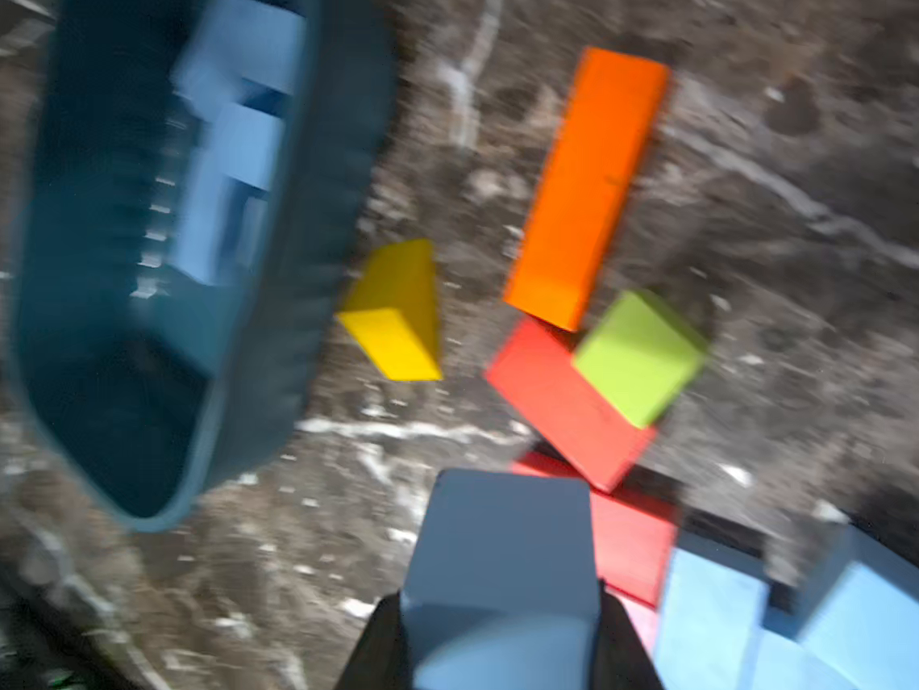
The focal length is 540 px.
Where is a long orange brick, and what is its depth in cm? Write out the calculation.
Position in the image: (621, 85)
Endpoints: (543, 172), (623, 200)
Apparent size = √((623 − 543)² + (200 − 172)²) = 85 px
Physical size ≈ 3.1 cm
Distance from the camera = focal length × physical size ÷ apparent size = 540 × 3.1 ÷ 85 = 19.7 cm
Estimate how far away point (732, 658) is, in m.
0.174
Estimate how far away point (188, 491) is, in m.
0.214
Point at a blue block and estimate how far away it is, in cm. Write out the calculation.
Position in the image: (502, 600)
Endpoints: (401, 602), (597, 621)
Apparent size = √((597 − 401)² + (621 − 602)²) = 197 px
Physical size ≈ 3.0 cm
Distance from the camera = focal length × physical size ÷ apparent size = 540 × 3.0 ÷ 197 = 8.2 cm
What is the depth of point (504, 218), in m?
0.220
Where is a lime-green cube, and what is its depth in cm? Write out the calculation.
Position in the image: (642, 350)
Endpoints: (604, 396), (676, 314)
Apparent size = √((676 − 604)² + (396 − 314)²) = 109 px
Physical size ≈ 3.3 cm
Distance from the camera = focal length × physical size ÷ apparent size = 540 × 3.3 ÷ 109 = 16.3 cm
